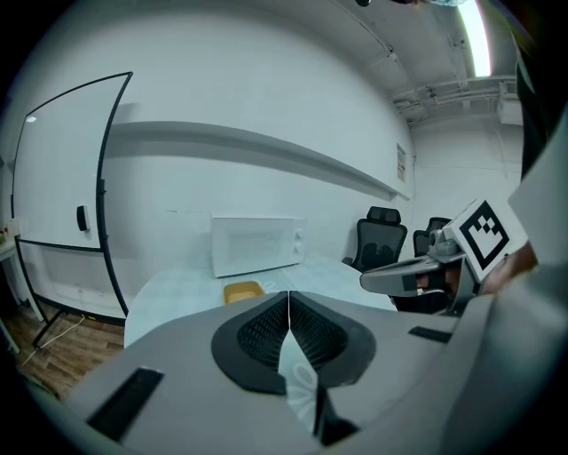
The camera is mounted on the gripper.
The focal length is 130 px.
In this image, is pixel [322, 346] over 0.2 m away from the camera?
No
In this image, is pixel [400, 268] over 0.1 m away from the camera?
Yes
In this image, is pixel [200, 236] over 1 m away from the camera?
No
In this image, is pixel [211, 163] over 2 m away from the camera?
No
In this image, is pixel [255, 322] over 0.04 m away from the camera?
Yes
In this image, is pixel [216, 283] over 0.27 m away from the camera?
Yes
